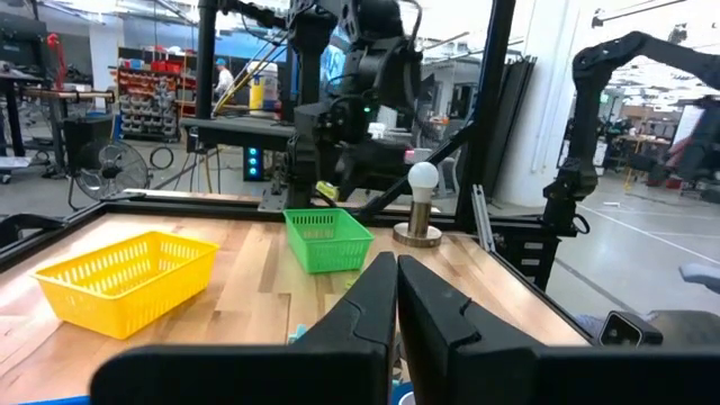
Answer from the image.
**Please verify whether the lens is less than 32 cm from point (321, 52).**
No

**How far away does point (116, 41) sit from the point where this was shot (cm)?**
399.3 cm

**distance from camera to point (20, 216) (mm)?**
542 mm

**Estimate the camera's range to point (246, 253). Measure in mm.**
597 mm

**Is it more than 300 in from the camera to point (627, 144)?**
No

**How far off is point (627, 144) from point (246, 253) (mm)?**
5065 mm

